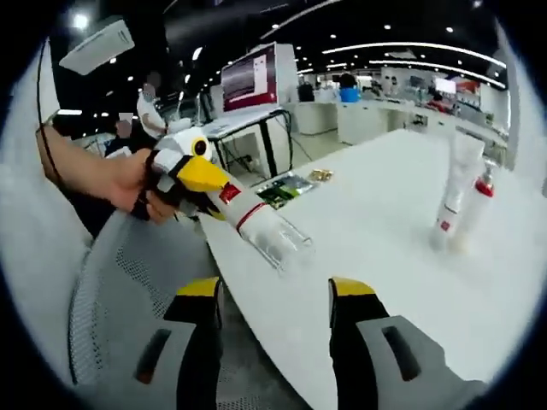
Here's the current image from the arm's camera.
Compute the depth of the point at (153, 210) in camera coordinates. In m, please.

0.205m.

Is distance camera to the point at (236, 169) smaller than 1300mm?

No.

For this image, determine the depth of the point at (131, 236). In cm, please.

19.0cm.

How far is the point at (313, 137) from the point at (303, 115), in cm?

48.4cm.

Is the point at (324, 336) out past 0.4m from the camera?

No.

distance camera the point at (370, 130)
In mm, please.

2358mm.

